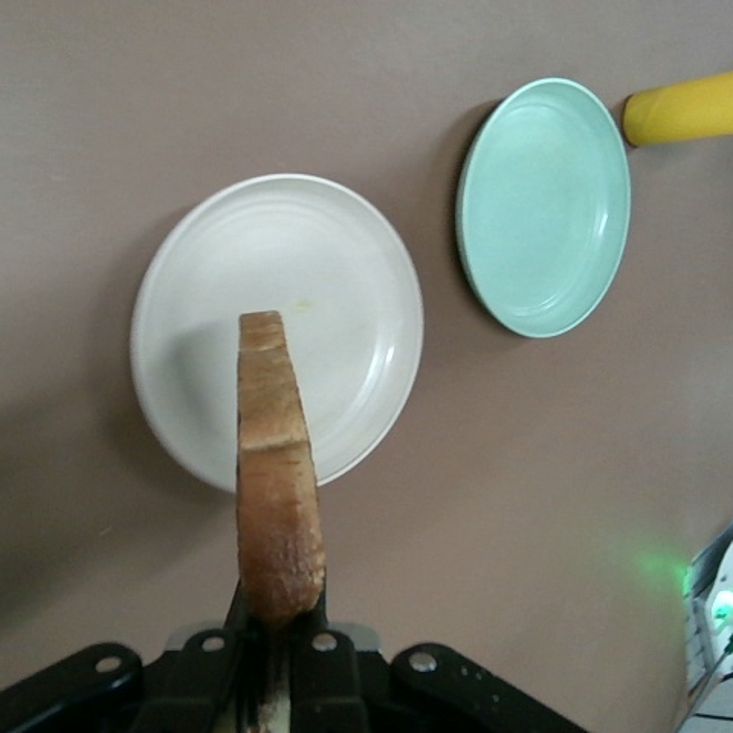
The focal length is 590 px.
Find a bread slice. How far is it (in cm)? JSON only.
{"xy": [274, 466], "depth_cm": 13.0}
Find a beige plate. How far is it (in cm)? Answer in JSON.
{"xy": [332, 275], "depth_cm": 40.2}
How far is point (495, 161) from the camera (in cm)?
45.9
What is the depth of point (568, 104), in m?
0.473
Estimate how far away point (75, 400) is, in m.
0.333
